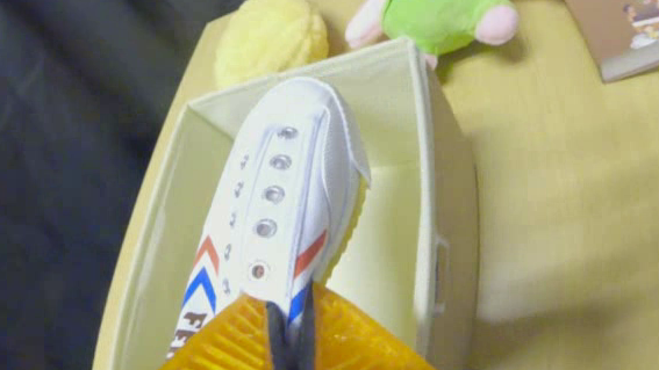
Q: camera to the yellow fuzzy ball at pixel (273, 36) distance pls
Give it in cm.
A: 40.7cm
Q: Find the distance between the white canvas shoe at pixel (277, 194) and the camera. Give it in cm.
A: 15.2cm
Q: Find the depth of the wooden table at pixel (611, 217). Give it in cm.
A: 25.2cm
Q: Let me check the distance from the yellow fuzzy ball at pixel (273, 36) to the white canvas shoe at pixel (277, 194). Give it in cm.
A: 32.8cm
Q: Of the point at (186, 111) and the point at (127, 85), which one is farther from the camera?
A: the point at (127, 85)
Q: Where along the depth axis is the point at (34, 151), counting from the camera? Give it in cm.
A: 57.5cm
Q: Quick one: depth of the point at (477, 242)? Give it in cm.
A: 28.8cm
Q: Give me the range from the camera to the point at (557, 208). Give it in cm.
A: 28.1cm
